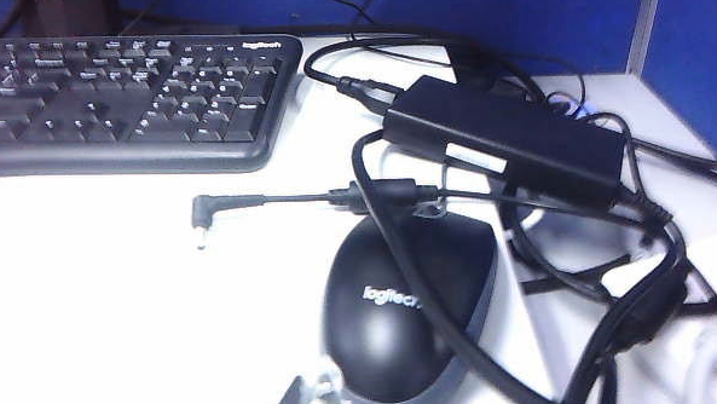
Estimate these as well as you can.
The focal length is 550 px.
Q: If the photo were mistakenly rotated 180 degrees and then flipped top-to-bottom, which side of centre would the power adapter located at (504, 138) be on, left or right?
A: left
Q: Is a small rightward camera yaw a good way to centre the power adapter located at (504, 138)?
A: yes
